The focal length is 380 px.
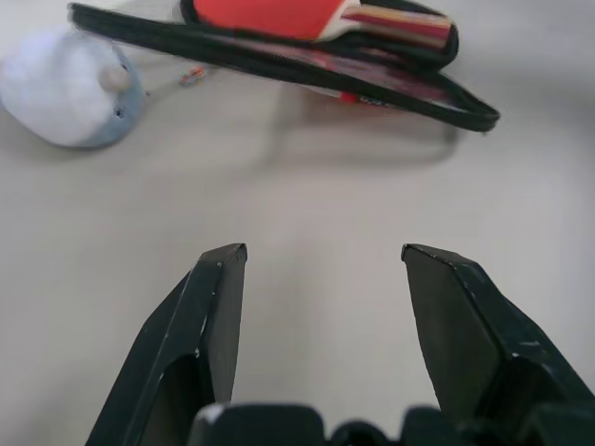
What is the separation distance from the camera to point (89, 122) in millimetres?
223

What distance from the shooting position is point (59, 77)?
211 millimetres

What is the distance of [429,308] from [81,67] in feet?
0.755

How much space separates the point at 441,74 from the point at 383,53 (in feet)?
0.155

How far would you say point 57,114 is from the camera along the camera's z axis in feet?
0.709

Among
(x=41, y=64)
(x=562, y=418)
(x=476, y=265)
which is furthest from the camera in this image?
(x=41, y=64)

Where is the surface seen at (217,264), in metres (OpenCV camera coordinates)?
(-0.016, 0.008, 0.076)

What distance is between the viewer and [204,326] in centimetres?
6.2

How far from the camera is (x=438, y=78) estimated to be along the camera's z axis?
0.268 m

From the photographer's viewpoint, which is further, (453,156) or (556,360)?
(453,156)

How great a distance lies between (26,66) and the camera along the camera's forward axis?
0.213 meters

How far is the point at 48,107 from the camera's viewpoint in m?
0.214

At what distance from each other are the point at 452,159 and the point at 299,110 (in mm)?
110

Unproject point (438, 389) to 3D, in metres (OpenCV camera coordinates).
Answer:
(0.029, 0.035, 0.078)

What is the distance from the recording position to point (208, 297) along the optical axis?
2.66 inches

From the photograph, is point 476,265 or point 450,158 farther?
point 450,158

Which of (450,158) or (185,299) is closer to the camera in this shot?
(185,299)

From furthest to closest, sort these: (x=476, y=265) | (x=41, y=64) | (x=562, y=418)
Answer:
1. (x=41, y=64)
2. (x=476, y=265)
3. (x=562, y=418)

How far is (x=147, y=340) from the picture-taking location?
6.2cm

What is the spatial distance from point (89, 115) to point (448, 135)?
0.232 meters

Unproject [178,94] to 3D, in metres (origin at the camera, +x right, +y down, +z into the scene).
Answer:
(-0.090, -0.097, 0.281)

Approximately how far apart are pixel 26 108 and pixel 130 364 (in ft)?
0.731

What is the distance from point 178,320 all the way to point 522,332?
0.058m
